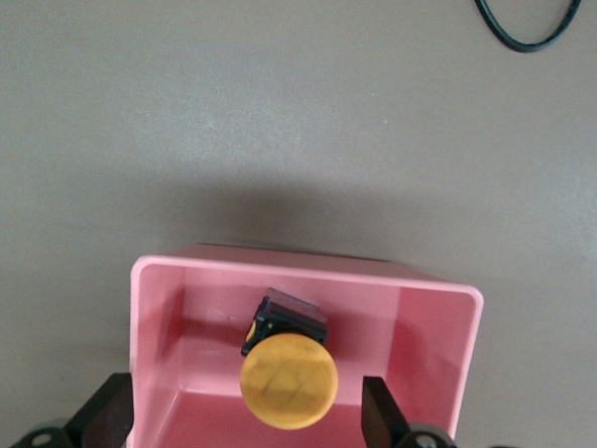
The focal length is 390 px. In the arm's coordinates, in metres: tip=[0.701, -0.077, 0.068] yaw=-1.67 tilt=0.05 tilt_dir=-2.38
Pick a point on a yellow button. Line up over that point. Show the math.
Yellow button: at (288, 373)
Spot straight below the gripper: (251, 385)
Error right in the picture ≈ 0.015 m
Error up in the picture ≈ 0.012 m
Picture right, in the arm's axes = (cos(yaw), sin(yaw)) = (cos(-1.67), sin(-1.67)) = (-0.099, -0.995)
Picture up, in the arm's axes = (-sin(yaw), cos(yaw)) = (0.995, -0.099)
Move = error right · picture right + error up · picture up = 0.015 · (-0.099, -0.995) + 0.012 · (0.995, -0.099) = (0.010, -0.016) m
New position = tip + move = (0.701, -0.077) + (0.010, -0.016) = (0.711, -0.093) m
Distance to move = √(0.010² + (-0.016)²) = 0.019 m
Lined up already (within 0.02 m)? 0.019 < 0.02, so yes
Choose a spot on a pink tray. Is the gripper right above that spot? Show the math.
Pink tray: at (402, 325)
Spot straight below the gripper: (251, 385)
Error right in the picture ≈ 0.087 m
Error up in the picture ≈ 0.002 m
Picture right, in the arm's axes = (cos(yaw), sin(yaw)) = (cos(-1.67), sin(-1.67)) = (-0.099, -0.995)
Picture up, in the arm's axes = (-sin(yaw), cos(yaw)) = (0.995, -0.099)
Move = error right · picture right + error up · picture up = 0.087 · (-0.099, -0.995) + 0.002 · (0.995, -0.099) = (-0.007, -0.087) m
New position = tip + move = (0.701, -0.077) + (-0.007, -0.087) = (0.694, -0.164) m
Distance to move = √((-0.007)² + (-0.087)²) = 0.087 m
Lined up (within 0.02 m)? 0.087 ≥ 0.02, so no
